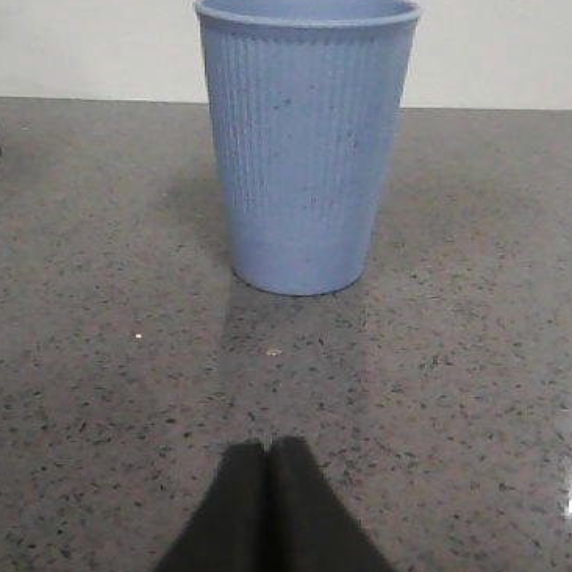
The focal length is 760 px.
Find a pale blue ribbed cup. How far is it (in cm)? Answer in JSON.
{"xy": [303, 136], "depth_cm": 26.5}
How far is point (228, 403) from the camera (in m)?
0.244
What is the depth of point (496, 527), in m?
0.202
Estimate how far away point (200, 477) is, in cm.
21.4
